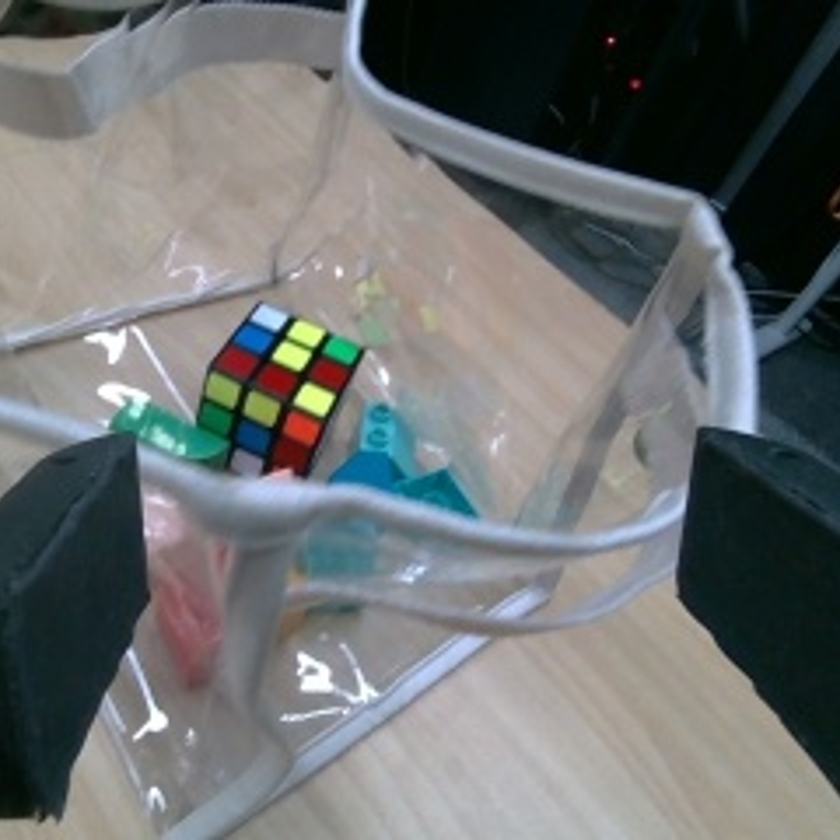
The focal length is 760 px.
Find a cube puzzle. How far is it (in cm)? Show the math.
Pixel: (285, 365)
Opposite edges: (211, 370), (330, 422)
Span in the image = √((330 − 211)² + (422 − 370)²) = 130 px
Physical span ≈ 5.4 cm
Distance = focal length × physical span ÷ span in the image = 760 × 5.4 ÷ 130 = 31.6 cm
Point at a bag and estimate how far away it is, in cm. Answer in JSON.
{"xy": [183, 257], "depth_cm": 45.5}
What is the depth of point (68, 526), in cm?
7.3
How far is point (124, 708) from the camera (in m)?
0.27
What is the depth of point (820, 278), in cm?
177.8
